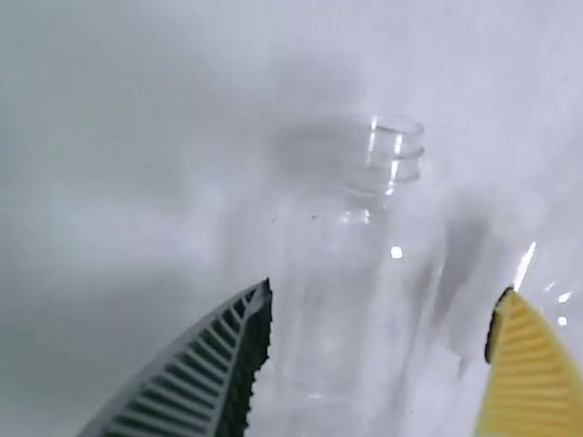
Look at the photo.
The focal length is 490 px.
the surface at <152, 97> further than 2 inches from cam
Yes
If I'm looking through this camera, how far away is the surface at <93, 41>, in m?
Around 0.131 meters
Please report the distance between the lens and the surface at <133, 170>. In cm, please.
Around 14.4 centimeters
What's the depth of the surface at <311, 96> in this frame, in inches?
Around 5.3 inches
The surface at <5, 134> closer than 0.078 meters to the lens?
No
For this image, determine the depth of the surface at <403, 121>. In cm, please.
Around 13.6 centimeters
